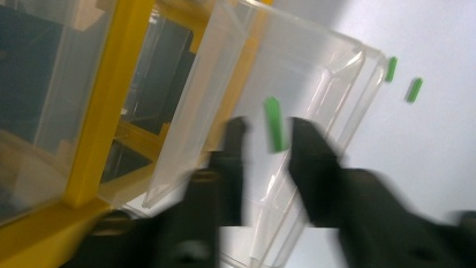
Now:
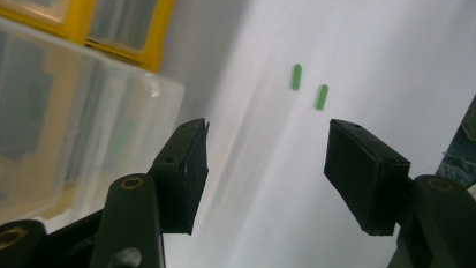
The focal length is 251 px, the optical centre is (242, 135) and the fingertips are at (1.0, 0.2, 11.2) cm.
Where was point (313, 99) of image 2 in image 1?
[404, 92]
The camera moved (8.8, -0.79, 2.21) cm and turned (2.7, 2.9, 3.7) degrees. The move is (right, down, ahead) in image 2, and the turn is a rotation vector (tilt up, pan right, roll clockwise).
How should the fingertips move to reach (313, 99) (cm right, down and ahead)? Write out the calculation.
Same point in image 1: (404, 92)
Lens distortion: small
With the camera's turn undone = (404, 92) rotated by (-2.7, -2.9, -3.7) degrees = (383, 96)
Disparity in x = 383 − 313 = 70 px
Pixels from centre = 383 − 242 = 141 px
Depth = (focal length × move right − pixels from centre × move ahead) / disparity = (251 × 8.8 − 141 × 2.21) / 70 = (2208.8 − 311.61) / 70 = 1897.19 / 70 = 27.1 cm
Right of the camera = (x − centre x) × depth / focal length = (313 − 242) × 27.1 / 251 = 7.7 cm
Down from the camera = (y − centre y) × depth / focal length = (99 − 135) × 27.1 / 251 = -3.9 cm
From the fingertips = (right, down, depth) − fingertips = (7.7, -3.9, 27.1) − (1.0, 0.2, 11.2) = (6.7, -4.1, 15.9) cm
Between the fingers? no
